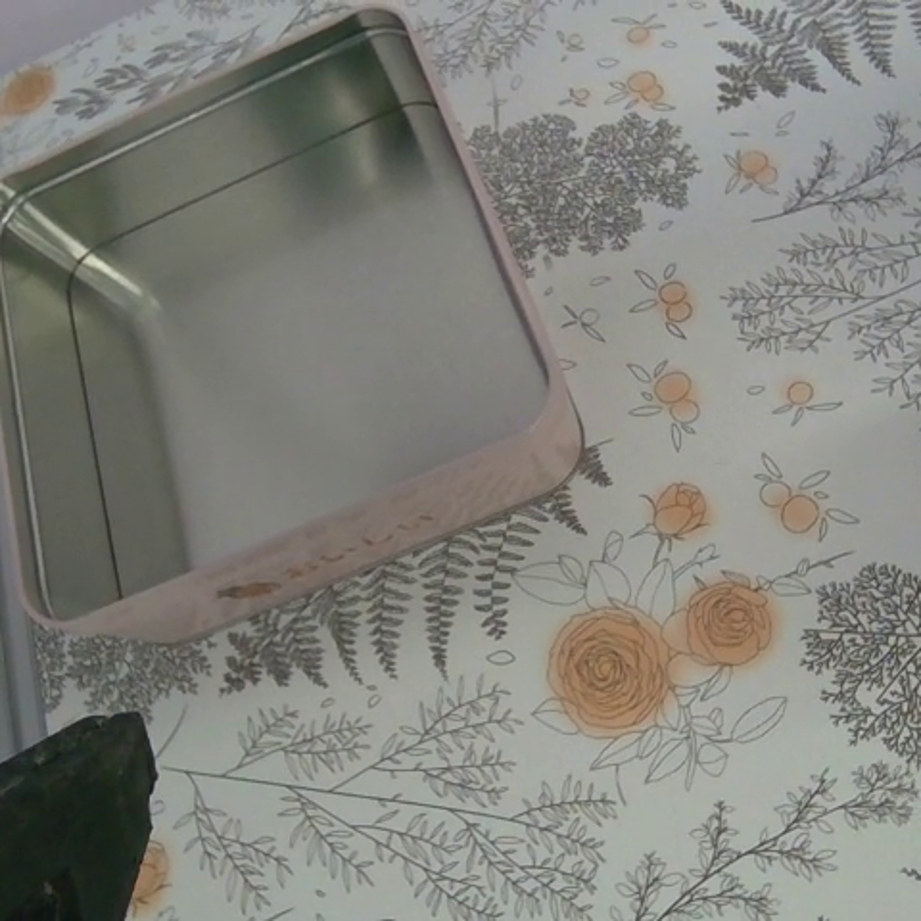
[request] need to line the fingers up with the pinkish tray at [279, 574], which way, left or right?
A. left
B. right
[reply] A
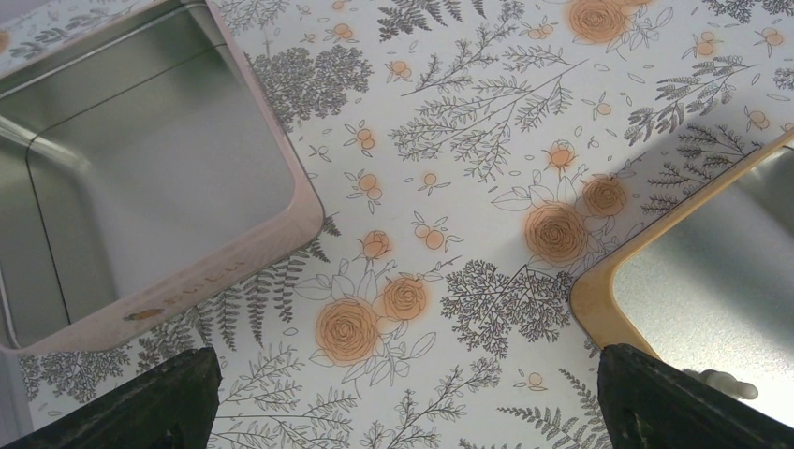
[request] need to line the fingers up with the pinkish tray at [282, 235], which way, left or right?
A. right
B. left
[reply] B
